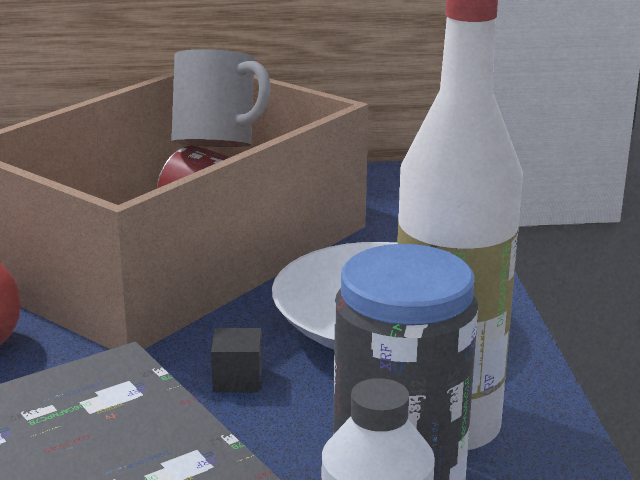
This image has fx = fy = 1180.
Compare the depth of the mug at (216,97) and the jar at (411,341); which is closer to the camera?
The jar
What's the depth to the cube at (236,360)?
83.2 cm
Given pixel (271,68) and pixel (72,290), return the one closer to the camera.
Pixel (72,290)
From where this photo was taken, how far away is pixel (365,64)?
121.8 cm
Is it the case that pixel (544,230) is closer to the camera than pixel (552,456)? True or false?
False
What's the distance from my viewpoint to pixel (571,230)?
283.7 cm
